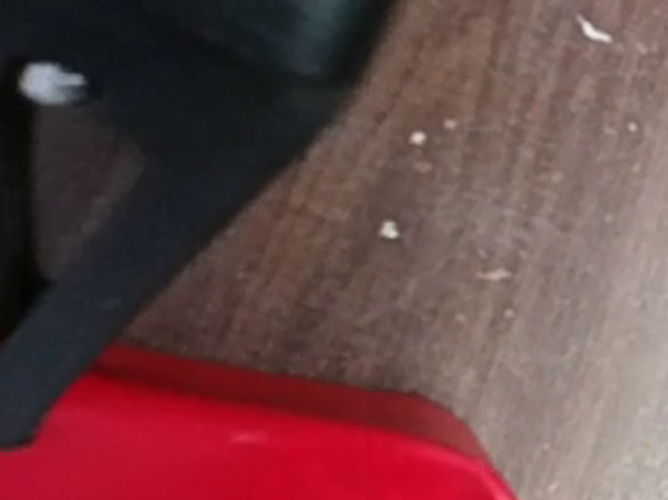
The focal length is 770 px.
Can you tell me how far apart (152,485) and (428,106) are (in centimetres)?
10.4

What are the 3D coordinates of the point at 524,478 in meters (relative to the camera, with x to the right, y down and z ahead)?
(0.041, 0.050, 0.161)

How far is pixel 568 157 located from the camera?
0.166m

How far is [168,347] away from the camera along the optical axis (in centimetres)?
17.0

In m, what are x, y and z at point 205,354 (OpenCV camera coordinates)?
(-0.029, 0.023, 0.169)

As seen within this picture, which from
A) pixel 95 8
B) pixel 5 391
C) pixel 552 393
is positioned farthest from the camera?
pixel 552 393

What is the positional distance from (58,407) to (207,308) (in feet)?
0.222

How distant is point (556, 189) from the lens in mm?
166

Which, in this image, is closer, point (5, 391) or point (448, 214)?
point (5, 391)

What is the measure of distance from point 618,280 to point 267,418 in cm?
9.4

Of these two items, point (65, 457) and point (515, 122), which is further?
point (515, 122)

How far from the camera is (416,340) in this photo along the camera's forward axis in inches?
6.52

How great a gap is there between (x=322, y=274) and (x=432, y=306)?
2.5 cm

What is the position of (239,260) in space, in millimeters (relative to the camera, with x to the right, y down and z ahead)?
(-21, 2, 170)

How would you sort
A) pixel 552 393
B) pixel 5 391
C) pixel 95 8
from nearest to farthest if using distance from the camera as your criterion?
1. pixel 95 8
2. pixel 5 391
3. pixel 552 393

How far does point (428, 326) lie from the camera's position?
0.166 metres

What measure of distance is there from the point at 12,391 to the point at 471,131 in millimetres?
112

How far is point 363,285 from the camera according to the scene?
0.550ft

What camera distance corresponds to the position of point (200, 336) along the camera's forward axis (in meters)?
0.170

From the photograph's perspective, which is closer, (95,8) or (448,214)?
(95,8)

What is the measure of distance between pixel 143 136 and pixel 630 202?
0.129m

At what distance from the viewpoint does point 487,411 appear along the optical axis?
163 mm

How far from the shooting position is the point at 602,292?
0.535ft
